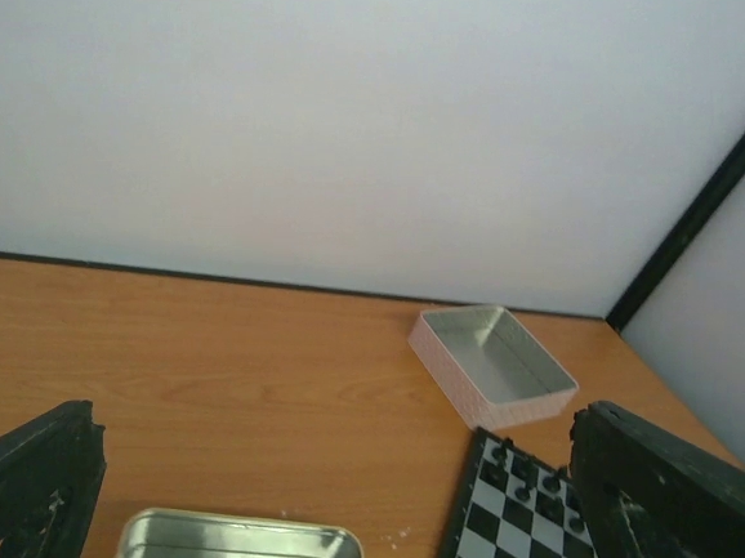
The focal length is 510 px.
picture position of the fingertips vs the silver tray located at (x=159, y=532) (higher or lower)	higher
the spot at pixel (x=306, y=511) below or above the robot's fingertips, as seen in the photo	below
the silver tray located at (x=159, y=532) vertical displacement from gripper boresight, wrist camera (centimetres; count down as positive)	29.0
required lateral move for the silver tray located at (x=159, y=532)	left
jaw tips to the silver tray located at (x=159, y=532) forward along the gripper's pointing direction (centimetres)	18.7
